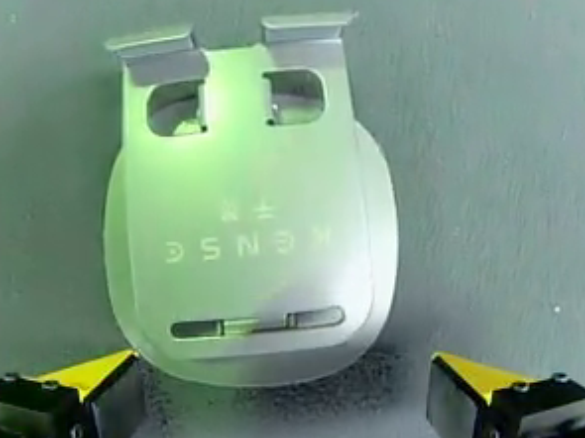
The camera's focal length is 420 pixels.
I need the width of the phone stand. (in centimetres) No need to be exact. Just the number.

8

